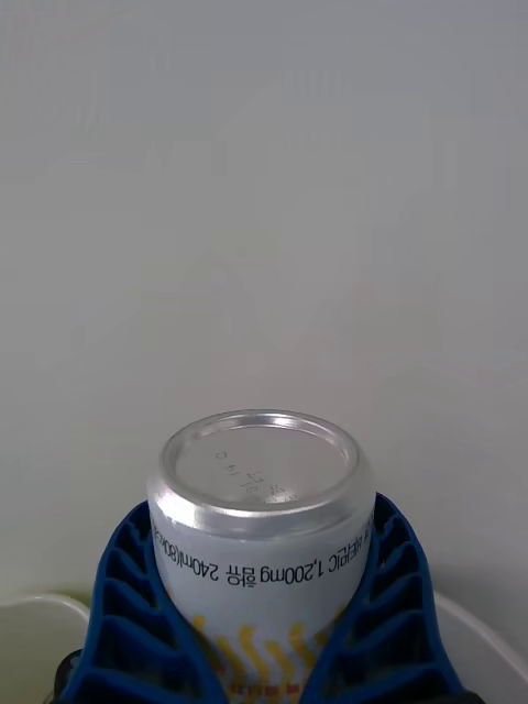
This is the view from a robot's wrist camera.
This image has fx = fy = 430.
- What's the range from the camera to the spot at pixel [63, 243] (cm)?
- 24.1 centimetres
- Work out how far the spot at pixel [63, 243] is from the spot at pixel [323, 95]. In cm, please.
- 15.8 centimetres
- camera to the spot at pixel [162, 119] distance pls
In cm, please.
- 21.6 centimetres
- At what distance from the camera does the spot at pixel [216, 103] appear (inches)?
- 8.3 inches
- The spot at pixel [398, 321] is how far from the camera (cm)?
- 22.5 centimetres
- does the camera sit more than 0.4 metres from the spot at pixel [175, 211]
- no
